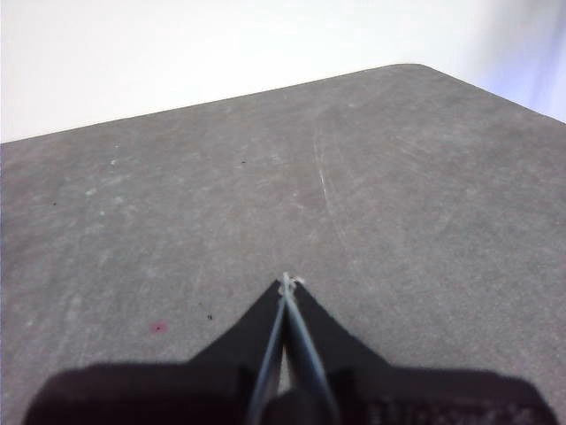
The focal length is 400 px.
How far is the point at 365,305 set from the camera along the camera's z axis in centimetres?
27.9

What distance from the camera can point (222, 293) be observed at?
1.005 feet

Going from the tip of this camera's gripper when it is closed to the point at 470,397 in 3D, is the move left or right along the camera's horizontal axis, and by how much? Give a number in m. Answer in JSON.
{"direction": "right", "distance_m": 0.023}

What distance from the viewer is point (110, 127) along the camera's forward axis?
67.9 cm

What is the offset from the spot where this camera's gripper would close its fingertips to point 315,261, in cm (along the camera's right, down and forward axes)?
(2.0, 1.1, 20.0)

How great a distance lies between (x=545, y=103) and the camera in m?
0.872

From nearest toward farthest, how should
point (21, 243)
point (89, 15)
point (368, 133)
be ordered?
1. point (21, 243)
2. point (368, 133)
3. point (89, 15)

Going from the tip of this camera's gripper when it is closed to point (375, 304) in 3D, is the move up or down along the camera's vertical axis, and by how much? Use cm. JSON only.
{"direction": "down", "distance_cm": 3.5}

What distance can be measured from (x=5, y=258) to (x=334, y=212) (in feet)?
1.039

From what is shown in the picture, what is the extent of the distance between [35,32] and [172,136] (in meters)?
0.262

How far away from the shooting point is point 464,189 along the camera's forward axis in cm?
38.5

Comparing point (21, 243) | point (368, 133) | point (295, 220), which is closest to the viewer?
point (295, 220)

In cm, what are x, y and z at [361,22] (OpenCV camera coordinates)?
(12.4, -32.8, 69.7)

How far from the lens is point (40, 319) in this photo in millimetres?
307

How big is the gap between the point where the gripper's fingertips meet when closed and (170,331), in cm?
18.7

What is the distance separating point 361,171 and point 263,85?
36.5 centimetres

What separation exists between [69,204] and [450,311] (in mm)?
413

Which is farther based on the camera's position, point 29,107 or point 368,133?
point 29,107

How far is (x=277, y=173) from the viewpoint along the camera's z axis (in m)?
0.461

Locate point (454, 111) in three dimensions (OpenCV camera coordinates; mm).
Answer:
(225, -137, 548)

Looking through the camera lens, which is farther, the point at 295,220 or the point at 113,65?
the point at 113,65

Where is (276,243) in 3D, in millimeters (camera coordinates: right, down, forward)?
(-12, 29, 350)

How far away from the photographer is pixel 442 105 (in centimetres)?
57.0

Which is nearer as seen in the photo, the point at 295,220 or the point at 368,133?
the point at 295,220

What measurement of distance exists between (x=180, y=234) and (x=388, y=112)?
35.5 centimetres

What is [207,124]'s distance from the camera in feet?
2.084

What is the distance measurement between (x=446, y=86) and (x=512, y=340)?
503 millimetres
